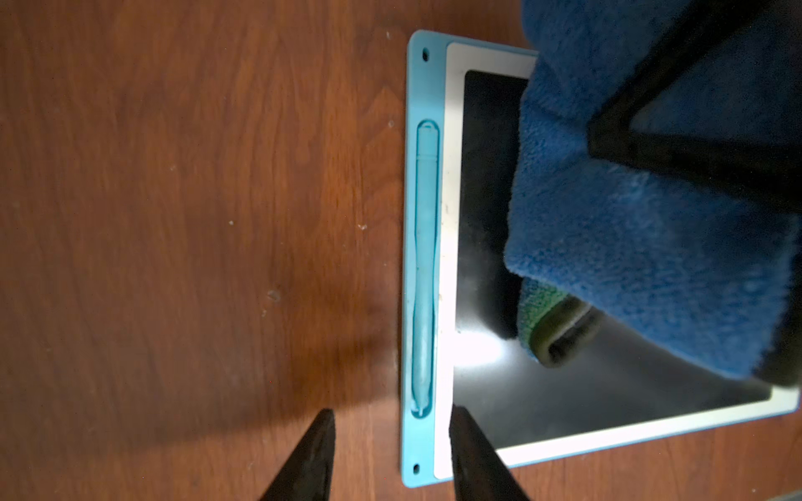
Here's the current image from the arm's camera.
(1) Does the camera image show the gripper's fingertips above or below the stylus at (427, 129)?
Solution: In the camera image, the gripper's fingertips are below the stylus at (427, 129).
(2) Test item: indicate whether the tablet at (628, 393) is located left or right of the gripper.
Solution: Right, no doubt.
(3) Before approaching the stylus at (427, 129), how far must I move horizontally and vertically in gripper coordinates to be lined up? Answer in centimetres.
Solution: Shift 1.4 cm to the right and 8.0 cm up.
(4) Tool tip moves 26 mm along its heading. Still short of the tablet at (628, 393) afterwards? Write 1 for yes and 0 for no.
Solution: 1
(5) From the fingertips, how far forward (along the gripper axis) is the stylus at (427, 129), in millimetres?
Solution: 67 mm forward.
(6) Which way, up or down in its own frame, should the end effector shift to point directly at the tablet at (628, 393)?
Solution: Shift down.
